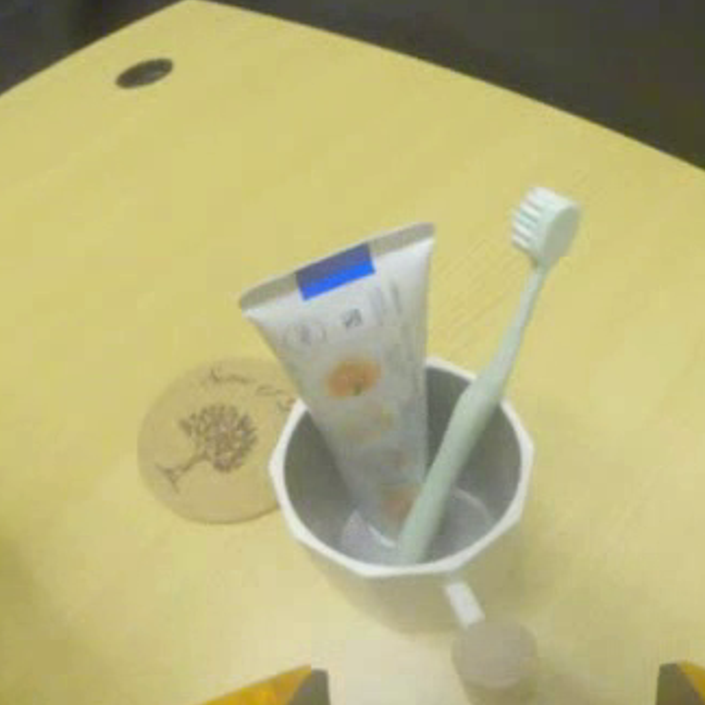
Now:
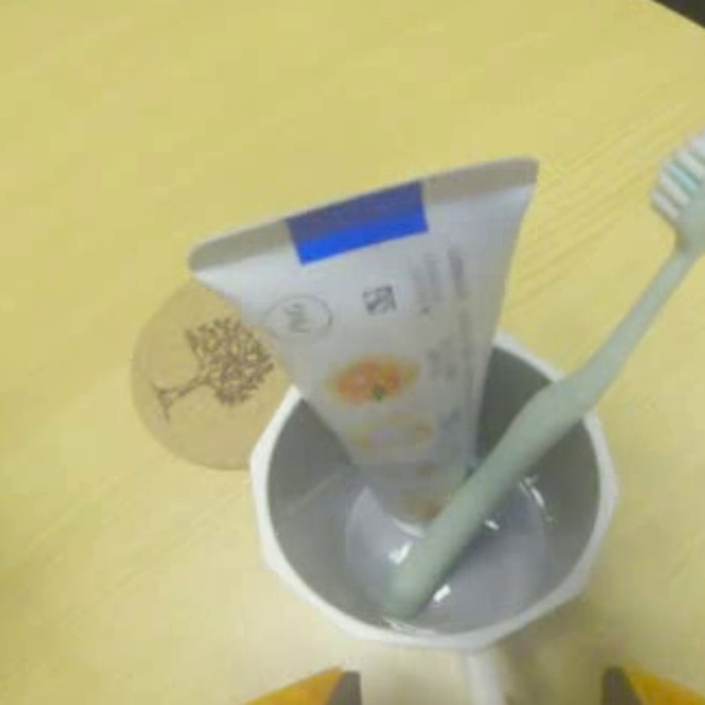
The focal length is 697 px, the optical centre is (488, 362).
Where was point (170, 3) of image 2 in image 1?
[103, 147]
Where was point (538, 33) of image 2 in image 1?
[424, 139]
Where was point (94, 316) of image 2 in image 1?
[96, 416]
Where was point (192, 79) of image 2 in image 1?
[140, 212]
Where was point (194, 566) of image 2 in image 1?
[219, 603]
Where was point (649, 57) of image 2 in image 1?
[520, 146]
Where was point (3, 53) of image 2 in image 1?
out of view
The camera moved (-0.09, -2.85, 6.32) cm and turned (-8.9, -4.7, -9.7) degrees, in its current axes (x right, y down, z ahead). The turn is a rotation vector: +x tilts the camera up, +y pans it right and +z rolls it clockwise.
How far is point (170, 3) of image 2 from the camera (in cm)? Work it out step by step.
Same point in image 1: (103, 147)
Lens distortion: too large to triangulate
Estimated depth: about 39.7 cm
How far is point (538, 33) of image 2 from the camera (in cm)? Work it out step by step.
Same point in image 1: (424, 139)
Lens distortion: too large to triangulate
Estimated depth: about 38.3 cm
